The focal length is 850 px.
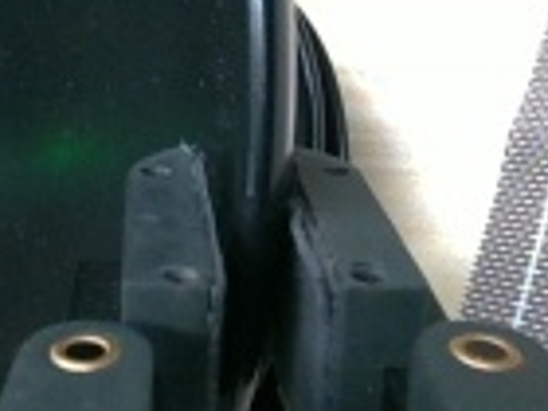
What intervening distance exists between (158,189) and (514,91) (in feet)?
0.46

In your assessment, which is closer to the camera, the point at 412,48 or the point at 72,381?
the point at 72,381

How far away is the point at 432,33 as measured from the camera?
0.23 metres

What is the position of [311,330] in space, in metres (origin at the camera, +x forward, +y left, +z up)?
(0.082, -0.003, -0.012)

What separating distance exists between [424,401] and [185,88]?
71mm

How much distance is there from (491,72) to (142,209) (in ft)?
0.48

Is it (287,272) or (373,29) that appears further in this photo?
(373,29)

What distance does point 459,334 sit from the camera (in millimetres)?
75

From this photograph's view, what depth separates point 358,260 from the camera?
0.262ft

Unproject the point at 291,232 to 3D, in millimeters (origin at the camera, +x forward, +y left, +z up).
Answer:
(88, -2, -3)

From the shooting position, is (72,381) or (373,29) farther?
(373,29)

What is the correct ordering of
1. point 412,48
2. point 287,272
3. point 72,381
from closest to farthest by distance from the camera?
1. point 72,381
2. point 287,272
3. point 412,48

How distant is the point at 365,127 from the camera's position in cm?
22.8

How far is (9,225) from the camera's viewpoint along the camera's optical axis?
0.18 meters

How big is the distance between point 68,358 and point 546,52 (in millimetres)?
169

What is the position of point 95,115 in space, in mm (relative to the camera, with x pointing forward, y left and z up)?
(160, 34, 17)

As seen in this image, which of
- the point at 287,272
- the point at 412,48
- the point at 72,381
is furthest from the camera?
the point at 412,48

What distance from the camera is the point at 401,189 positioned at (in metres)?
0.21

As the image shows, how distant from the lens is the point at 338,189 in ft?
0.30

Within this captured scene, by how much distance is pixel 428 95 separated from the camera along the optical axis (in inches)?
8.75

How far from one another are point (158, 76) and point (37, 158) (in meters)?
0.05

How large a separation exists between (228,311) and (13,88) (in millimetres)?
110

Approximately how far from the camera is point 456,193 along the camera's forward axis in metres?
0.21
